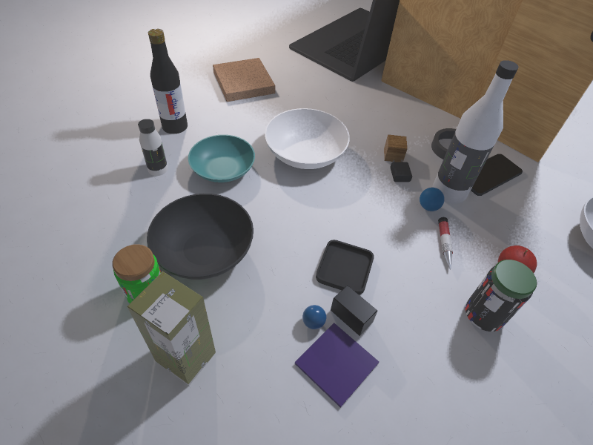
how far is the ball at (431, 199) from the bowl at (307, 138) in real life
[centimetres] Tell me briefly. About 32.8 cm, straight-line.
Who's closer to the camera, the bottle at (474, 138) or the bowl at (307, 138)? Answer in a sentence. The bottle is the nearer one.
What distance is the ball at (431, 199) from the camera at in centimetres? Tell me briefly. Looks like 87.4 cm.
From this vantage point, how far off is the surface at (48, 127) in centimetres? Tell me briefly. Roughly 101.1 cm from the viewpoint.
